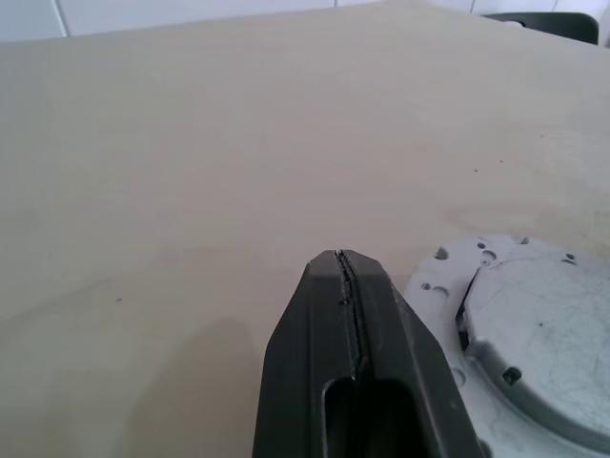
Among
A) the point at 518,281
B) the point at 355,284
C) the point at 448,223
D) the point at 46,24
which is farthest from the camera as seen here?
the point at 46,24

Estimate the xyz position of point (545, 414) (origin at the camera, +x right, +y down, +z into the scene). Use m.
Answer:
(0.052, 0.040, 0.079)

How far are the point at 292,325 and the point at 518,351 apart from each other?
58 millimetres

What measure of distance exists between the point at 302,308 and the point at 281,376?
1.4cm

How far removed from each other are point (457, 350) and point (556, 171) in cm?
18.9

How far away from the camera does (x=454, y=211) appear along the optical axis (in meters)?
0.192

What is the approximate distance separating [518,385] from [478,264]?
0.146ft

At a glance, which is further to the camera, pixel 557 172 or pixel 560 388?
pixel 557 172

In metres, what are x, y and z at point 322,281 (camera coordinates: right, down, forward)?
(0.004, 0.010, 0.076)

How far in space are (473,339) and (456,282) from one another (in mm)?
25

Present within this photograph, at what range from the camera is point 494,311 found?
9.7 cm

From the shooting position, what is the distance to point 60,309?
0.451 ft

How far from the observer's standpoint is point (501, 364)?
0.282ft

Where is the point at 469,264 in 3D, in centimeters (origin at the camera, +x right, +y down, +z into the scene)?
(5.3, 1.1, 12.0)

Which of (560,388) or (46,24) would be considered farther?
(46,24)

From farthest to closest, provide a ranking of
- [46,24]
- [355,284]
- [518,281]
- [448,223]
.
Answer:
1. [46,24]
2. [448,223]
3. [518,281]
4. [355,284]

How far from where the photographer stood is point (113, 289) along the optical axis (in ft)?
0.476

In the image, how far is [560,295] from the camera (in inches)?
4.02

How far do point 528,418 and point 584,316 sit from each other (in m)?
0.035

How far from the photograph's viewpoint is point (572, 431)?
7.7 cm

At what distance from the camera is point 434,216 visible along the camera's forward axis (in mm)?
187

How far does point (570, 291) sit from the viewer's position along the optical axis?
0.340 ft

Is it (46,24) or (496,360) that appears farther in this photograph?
(46,24)
